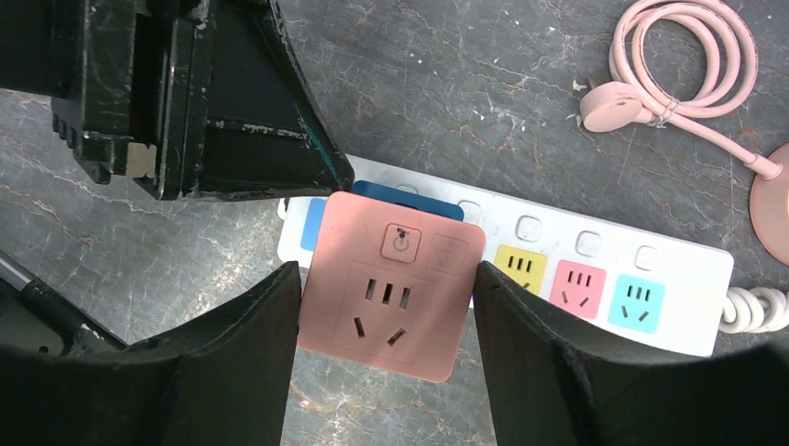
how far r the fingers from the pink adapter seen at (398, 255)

11 millimetres

